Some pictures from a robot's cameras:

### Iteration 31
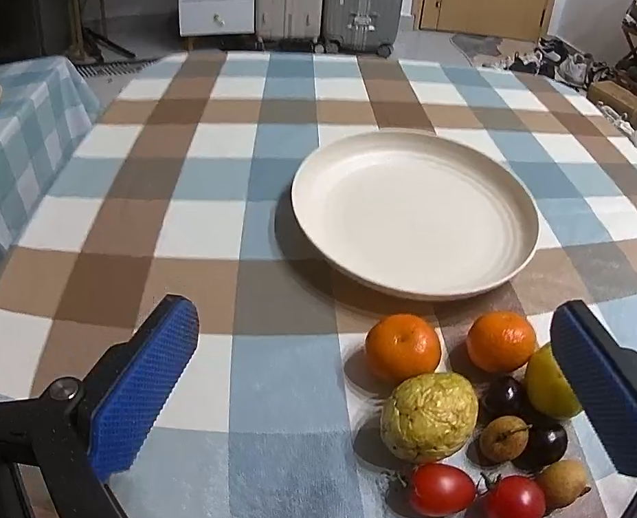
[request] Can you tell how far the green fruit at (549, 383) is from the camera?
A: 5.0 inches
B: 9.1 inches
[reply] B

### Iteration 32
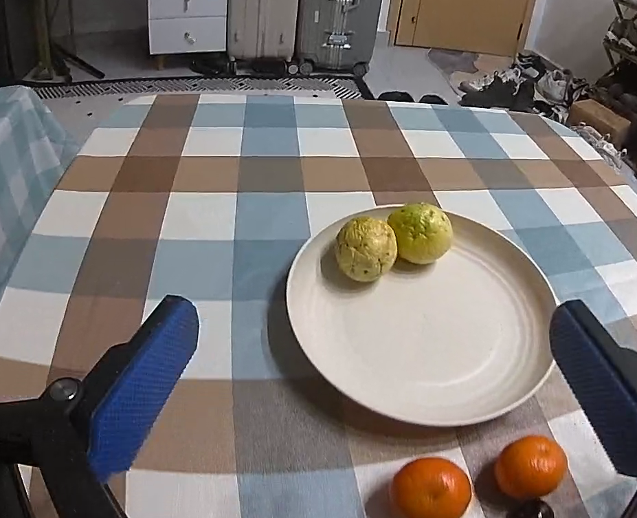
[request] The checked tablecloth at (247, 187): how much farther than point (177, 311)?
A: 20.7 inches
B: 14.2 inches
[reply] B
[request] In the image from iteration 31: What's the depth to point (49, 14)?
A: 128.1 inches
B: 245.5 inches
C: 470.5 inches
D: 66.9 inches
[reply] D
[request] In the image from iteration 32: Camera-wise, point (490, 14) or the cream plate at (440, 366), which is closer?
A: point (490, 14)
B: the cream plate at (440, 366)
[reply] B

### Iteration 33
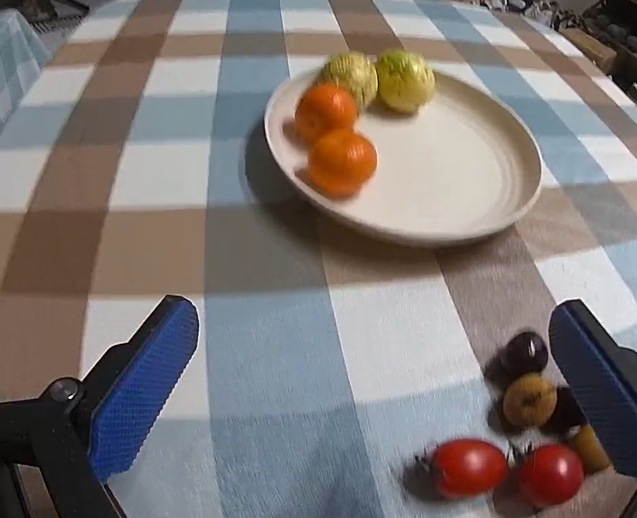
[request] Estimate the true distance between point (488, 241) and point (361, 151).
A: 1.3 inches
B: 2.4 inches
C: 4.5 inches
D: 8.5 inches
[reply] C
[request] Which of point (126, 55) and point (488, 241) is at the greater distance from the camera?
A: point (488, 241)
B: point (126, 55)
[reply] B
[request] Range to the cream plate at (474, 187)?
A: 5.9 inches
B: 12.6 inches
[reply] B
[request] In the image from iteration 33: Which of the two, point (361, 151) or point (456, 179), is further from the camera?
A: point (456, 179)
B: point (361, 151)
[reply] A
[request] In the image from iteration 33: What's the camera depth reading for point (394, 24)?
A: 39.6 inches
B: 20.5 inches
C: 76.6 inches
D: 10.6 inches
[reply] B

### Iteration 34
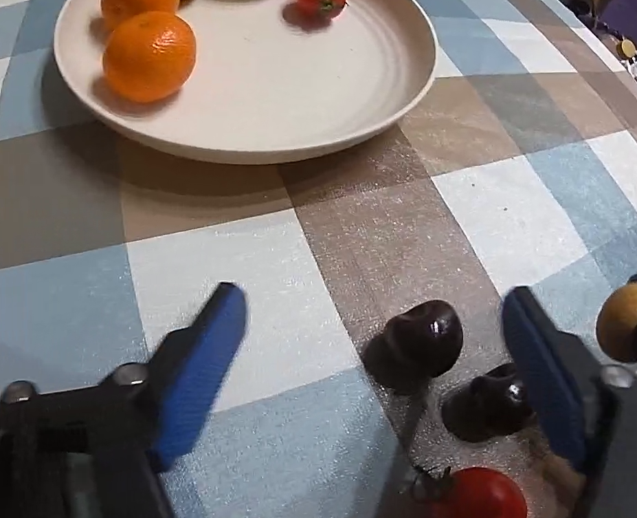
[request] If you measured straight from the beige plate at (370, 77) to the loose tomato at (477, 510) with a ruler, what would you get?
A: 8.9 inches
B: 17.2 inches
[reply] A
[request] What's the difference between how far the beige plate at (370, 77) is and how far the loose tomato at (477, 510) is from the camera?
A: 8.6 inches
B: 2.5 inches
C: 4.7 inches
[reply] C
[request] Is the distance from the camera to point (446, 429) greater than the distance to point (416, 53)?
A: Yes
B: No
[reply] B
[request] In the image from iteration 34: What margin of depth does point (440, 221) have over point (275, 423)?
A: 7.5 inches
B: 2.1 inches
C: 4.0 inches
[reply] B

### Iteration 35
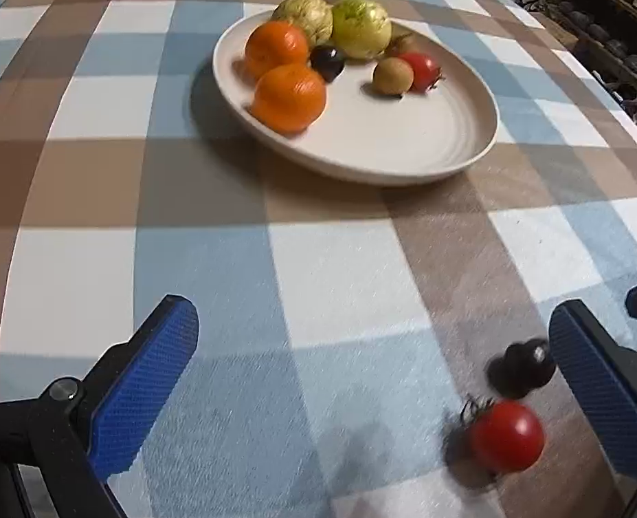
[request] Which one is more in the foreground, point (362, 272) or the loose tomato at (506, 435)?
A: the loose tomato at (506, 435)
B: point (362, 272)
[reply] A
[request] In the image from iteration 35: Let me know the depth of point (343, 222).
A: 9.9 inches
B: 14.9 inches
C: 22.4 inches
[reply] A

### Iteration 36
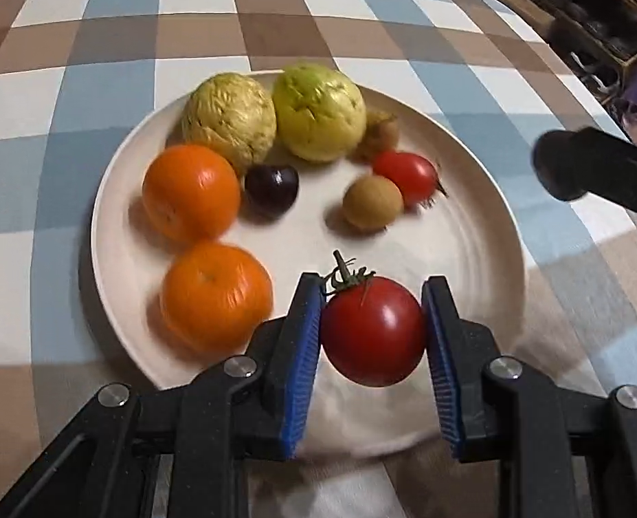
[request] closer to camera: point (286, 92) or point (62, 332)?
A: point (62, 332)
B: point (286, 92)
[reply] A
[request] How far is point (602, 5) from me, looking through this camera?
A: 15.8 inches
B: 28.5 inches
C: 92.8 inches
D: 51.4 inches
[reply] D
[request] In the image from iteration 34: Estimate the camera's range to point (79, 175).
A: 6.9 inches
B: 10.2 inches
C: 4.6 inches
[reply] A
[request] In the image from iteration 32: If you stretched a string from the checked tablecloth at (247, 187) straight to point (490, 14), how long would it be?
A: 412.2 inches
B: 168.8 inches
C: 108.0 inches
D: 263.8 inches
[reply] C
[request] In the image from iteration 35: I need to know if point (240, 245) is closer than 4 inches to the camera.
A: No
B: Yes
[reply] A
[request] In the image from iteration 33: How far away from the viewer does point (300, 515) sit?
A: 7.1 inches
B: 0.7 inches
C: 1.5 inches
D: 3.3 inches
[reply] A
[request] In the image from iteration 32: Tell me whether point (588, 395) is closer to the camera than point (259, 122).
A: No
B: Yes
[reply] B
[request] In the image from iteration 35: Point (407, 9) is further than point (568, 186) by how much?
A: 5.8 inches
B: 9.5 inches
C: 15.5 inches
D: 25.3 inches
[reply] A
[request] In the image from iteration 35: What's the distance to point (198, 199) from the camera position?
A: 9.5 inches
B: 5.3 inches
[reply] A
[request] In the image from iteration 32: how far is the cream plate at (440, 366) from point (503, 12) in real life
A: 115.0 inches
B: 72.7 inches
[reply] A
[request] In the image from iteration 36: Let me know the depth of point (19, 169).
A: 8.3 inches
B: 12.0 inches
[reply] A
